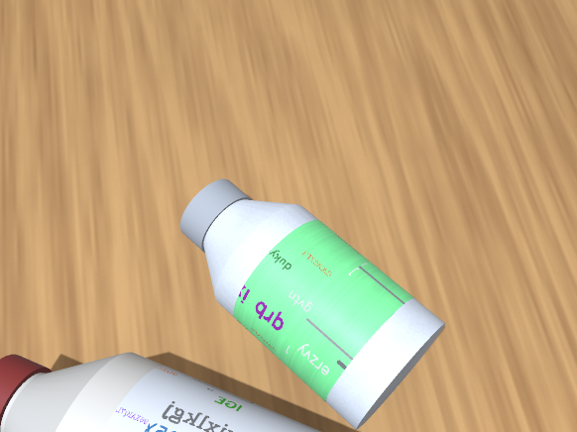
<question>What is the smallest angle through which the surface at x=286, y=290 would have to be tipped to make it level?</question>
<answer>23°.</answer>
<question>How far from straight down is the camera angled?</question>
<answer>27°.</answer>
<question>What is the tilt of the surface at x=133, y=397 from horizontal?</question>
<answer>31°.</answer>
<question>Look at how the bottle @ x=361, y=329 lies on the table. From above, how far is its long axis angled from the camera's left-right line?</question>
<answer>44°.</answer>
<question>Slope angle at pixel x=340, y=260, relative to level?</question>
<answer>30°.</answer>
